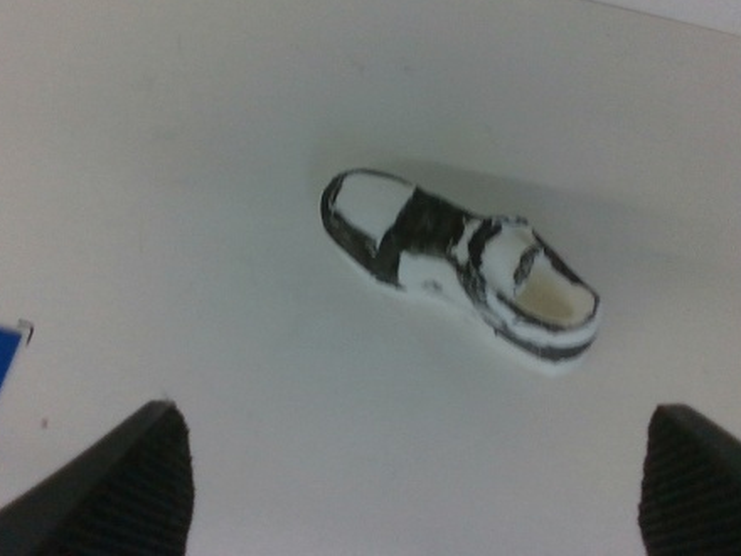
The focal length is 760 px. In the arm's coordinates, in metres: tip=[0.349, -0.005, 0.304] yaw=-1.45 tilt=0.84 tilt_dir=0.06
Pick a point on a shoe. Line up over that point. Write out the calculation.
Shoe: at (460, 265)
Spot straight below the gripper: below the picture
Gap right in the picture ≈ 0.049 m
Gap up in the picture ≈ 0.148 m
Picture right, in the arm's axes = (cos(yaw), sin(yaw)) = (cos(-1.45), sin(-1.45)) = (0.121, -0.993)
Picture up, in the arm's axes = (-sin(yaw), cos(yaw)) = (0.993, 0.121)
Move = gap right × picture right + gap up × picture up = 0.049 × (0.121, -0.993) + 0.148 × (0.993, 0.121) = (0.153, -0.031) m
Goal = tip + move = (0.349, -0.005) + (0.153, -0.031) = (0.502, -0.036) m
Distance to move = √(0.153² + (-0.031)²) = 0.156 m
Lined up already (within 0.02 m)? 0.156 ≥ 0.02, so no
